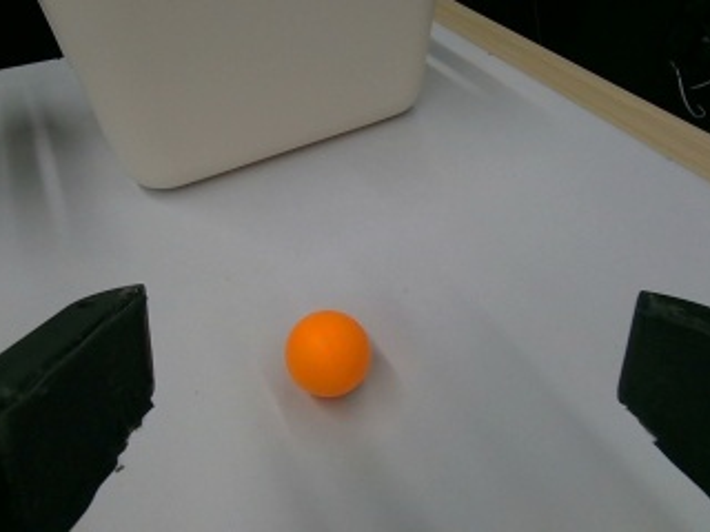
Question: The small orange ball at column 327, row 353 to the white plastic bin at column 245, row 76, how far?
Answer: 0.185 m

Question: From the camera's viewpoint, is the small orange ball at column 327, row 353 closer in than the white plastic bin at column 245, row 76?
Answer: yes

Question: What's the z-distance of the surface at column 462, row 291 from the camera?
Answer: 0.278 m

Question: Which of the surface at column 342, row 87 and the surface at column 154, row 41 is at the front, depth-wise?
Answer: the surface at column 154, row 41

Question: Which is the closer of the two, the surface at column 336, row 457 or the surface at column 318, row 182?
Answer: the surface at column 336, row 457

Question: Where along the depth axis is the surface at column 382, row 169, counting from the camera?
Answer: 0.352 m

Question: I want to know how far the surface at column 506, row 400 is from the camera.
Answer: 0.234 m

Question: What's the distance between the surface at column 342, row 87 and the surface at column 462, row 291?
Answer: 0.170 m

